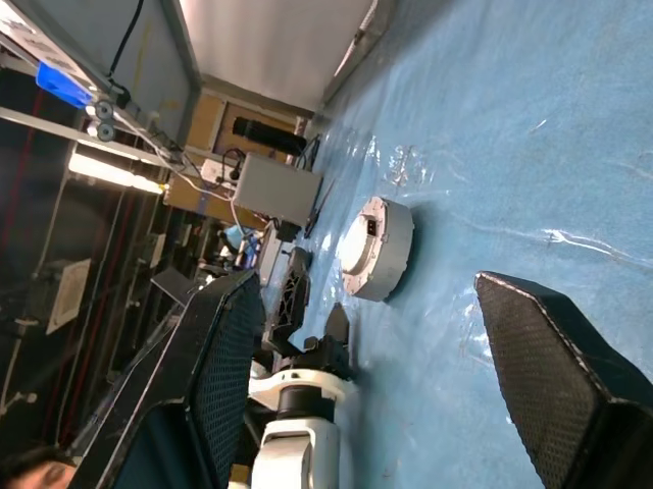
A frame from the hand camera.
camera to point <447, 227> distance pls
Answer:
Approx. 0.291 metres.
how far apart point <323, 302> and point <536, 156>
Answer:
Approx. 0.371 metres.
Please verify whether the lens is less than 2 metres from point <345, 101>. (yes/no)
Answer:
Yes.
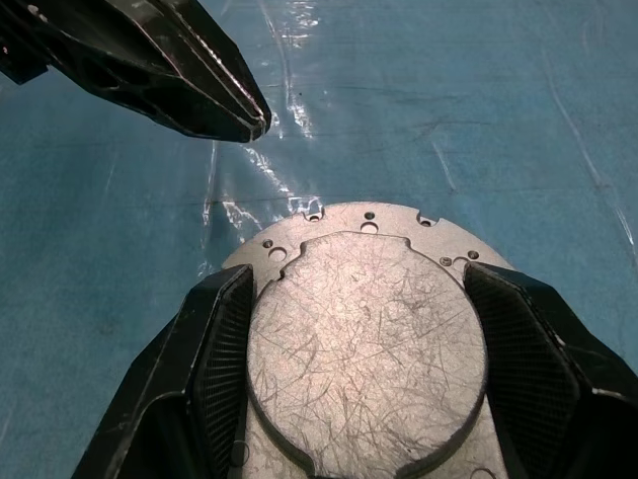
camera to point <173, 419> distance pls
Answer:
Approx. 0.060 metres.
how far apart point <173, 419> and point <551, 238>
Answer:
Approx. 0.154 metres.
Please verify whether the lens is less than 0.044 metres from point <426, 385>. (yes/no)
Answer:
No.
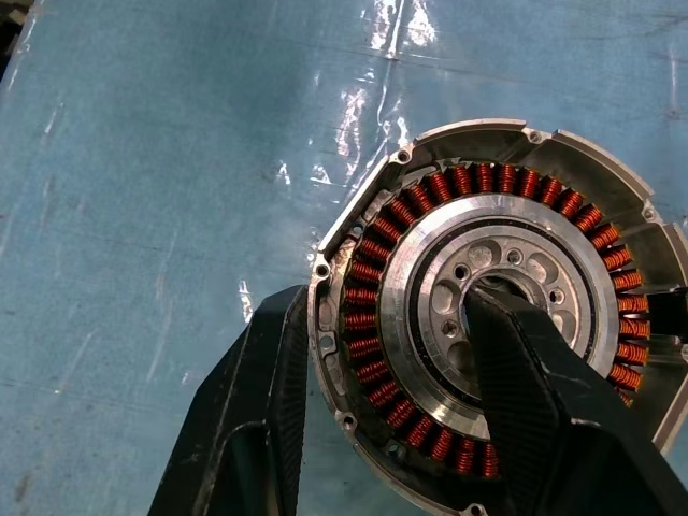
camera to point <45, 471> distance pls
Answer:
Approx. 0.121 metres.
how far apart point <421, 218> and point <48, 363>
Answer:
Approx. 0.119 metres.
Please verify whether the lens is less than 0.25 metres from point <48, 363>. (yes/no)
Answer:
Yes.
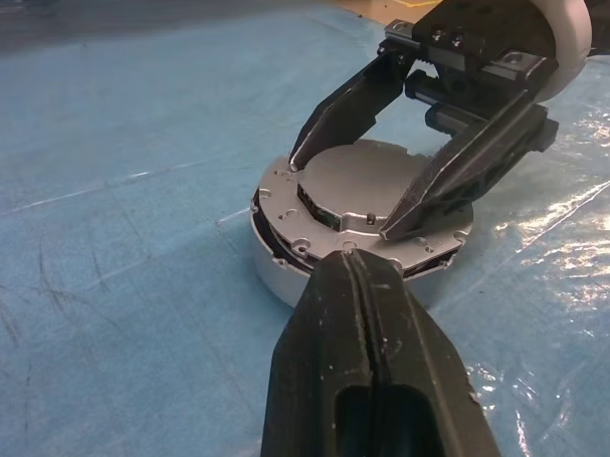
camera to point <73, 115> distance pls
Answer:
Approx. 0.286 metres.
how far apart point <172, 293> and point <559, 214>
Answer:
Approx. 0.227 metres.
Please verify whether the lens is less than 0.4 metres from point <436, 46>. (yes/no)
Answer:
Yes.
